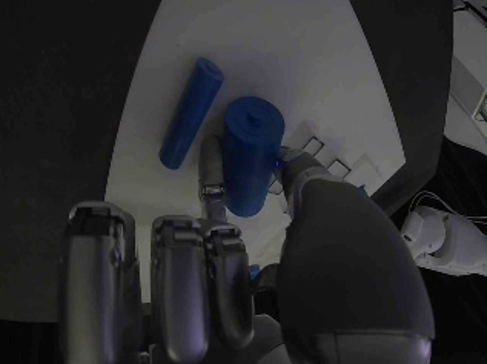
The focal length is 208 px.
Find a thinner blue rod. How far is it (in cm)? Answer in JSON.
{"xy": [190, 112], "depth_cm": 9.1}
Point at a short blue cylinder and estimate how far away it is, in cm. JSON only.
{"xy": [251, 151], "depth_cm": 10.3}
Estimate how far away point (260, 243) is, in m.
0.283
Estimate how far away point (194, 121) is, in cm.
9.4
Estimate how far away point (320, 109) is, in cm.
14.4
